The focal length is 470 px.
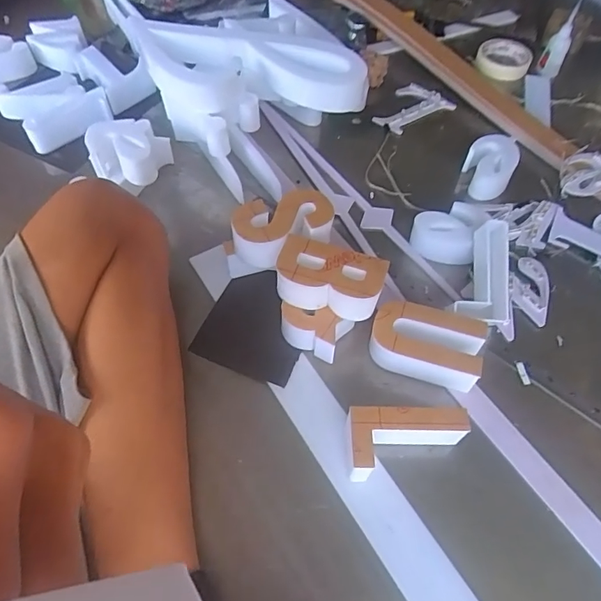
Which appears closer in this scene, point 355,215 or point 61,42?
point 355,215

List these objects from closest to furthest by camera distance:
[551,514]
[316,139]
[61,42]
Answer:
[551,514]
[316,139]
[61,42]

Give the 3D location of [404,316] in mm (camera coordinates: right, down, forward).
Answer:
(108, 17, 496)

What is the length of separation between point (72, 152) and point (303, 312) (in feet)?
1.493

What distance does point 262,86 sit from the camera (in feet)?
2.212

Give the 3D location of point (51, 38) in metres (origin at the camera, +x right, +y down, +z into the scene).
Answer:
(-0.423, -0.445, 0.808)

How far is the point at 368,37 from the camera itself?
847 mm

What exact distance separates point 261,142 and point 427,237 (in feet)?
0.984

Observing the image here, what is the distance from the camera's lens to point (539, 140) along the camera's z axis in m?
0.693

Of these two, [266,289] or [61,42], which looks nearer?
[266,289]

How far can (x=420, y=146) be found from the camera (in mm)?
717

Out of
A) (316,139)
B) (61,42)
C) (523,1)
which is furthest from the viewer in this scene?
(523,1)

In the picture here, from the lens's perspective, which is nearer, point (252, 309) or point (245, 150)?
point (252, 309)

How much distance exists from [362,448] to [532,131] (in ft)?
1.849

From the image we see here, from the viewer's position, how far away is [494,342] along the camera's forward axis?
53.2 cm

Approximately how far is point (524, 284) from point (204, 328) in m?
0.377

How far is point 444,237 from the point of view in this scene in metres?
0.573

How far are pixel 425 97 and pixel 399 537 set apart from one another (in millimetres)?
656

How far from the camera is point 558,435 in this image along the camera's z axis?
49.0 cm

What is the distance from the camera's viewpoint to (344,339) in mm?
535

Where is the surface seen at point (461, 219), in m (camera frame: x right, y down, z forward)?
(0.198, -0.099, 0.584)

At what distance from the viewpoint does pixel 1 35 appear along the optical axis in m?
0.807

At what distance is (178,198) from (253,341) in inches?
10.89
